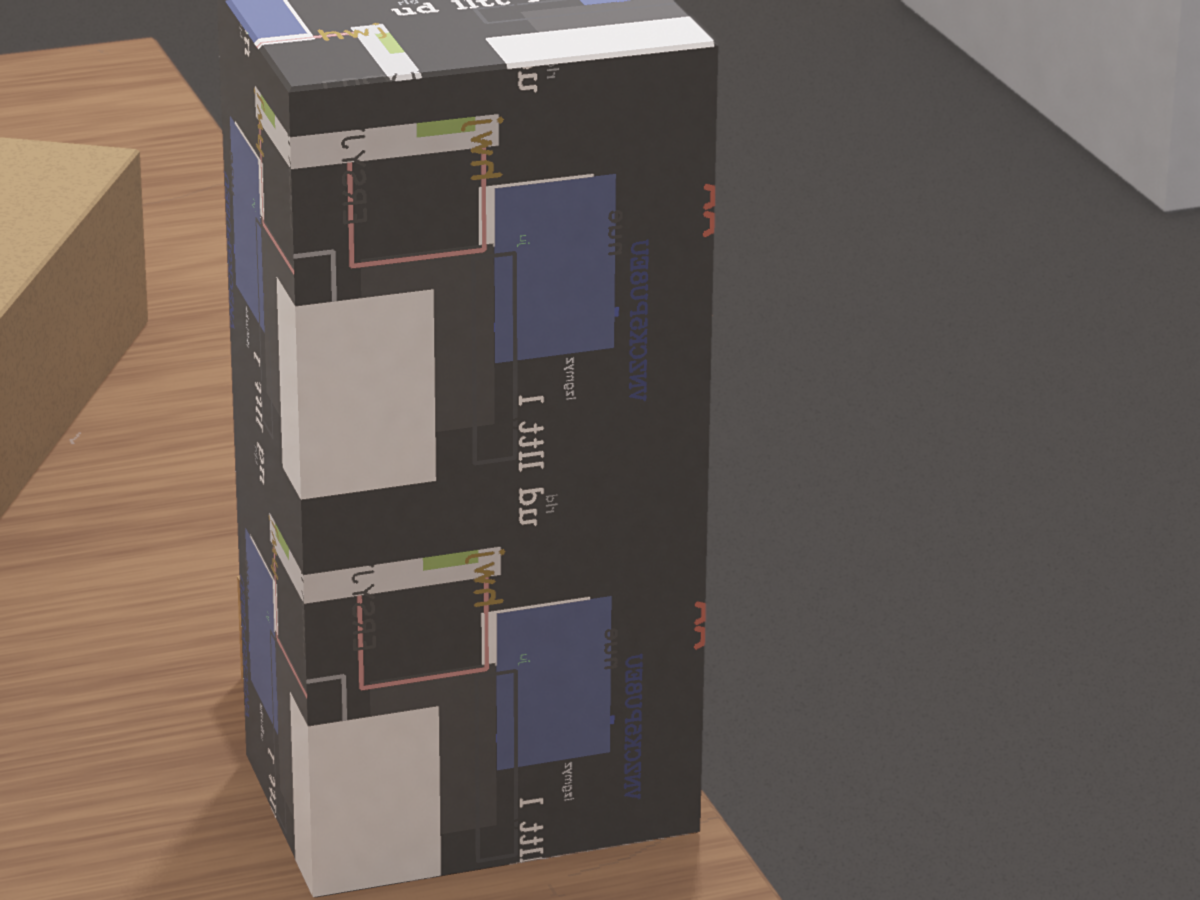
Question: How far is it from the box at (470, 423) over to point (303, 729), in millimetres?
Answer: About 74 mm

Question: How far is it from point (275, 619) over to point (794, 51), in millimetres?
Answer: About 2359 mm

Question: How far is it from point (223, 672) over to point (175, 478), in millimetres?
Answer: About 98 mm

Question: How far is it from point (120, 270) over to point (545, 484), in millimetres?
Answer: About 278 mm

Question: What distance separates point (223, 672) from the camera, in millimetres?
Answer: About 869 mm

